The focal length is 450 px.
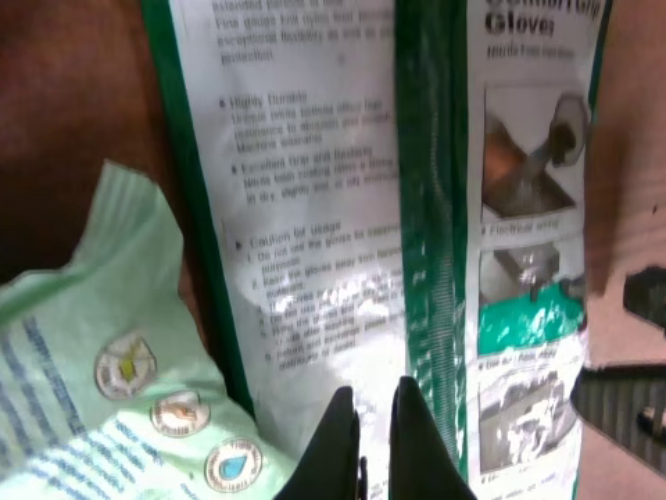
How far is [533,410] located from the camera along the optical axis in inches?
6.22

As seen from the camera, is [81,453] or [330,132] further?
[330,132]

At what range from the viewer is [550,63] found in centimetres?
12.6

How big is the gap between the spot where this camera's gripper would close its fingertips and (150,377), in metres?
0.04

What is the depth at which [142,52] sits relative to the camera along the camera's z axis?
10.8 cm

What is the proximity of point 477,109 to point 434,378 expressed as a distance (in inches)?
3.33

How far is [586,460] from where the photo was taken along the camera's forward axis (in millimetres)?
217

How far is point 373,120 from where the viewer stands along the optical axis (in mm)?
117

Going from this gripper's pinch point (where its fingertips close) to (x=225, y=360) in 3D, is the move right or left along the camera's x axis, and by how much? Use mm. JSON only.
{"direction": "left", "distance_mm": 35}

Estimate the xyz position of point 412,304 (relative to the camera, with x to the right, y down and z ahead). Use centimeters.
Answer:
(2.5, 1.7, 13.6)

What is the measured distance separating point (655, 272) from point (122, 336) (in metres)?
0.19

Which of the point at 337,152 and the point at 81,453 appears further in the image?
the point at 337,152

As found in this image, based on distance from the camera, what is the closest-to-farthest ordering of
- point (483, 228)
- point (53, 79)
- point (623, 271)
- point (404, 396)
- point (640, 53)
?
point (404, 396)
point (53, 79)
point (483, 228)
point (640, 53)
point (623, 271)

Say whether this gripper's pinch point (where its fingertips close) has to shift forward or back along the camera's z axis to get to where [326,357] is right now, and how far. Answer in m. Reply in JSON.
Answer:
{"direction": "forward", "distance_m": 0.035}

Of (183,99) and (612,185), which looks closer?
(183,99)

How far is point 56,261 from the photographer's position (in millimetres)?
111

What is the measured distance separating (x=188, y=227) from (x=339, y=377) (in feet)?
0.20

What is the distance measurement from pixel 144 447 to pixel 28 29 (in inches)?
3.61

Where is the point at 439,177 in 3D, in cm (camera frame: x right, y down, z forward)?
(3.0, -2.0, 12.5)

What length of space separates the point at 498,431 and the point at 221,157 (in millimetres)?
131

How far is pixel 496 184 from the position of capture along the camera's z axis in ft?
0.42

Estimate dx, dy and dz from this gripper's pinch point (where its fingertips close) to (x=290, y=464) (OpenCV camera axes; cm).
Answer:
(-1.7, 2.3, 2.6)

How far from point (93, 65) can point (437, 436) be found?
4.18 inches

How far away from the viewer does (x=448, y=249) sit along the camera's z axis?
0.437ft

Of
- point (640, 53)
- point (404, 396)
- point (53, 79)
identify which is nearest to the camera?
point (404, 396)

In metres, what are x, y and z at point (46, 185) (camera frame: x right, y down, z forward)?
(-0.065, -0.015, 0.107)

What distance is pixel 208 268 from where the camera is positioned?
11.7 centimetres
